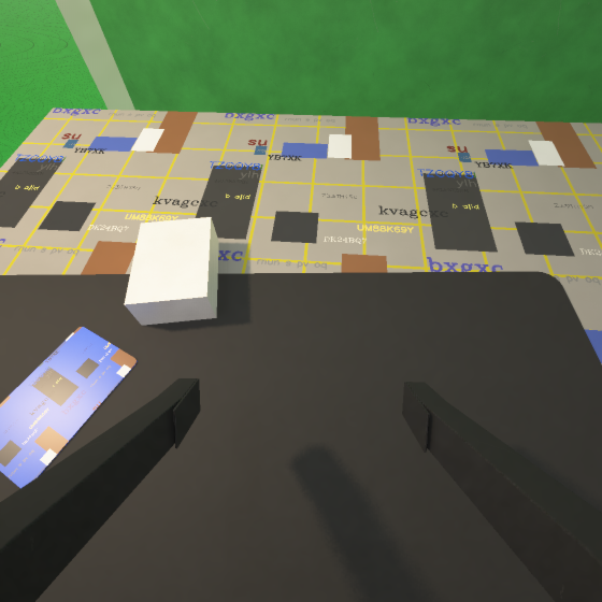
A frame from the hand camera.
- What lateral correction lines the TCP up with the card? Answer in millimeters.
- Compared with the fingertips, the card sits off to the side by 149 mm to the left.
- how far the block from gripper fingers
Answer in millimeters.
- The straight-line distance between the gripper tips and the block is 128 mm.
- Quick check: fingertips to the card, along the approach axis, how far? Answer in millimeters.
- In the pointing direction, the distance still to close between the jaws and the card is 50 mm.
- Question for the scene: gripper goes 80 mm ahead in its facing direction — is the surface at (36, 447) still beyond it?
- no
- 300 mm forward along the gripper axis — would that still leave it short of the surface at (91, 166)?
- no
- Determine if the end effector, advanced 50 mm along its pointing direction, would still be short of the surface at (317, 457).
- no
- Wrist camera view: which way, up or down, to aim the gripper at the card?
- To line up on the card, the camera view shows the gripper should go down.
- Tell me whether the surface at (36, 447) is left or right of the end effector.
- In this image, the surface at (36, 447) sits on the gripper's left.
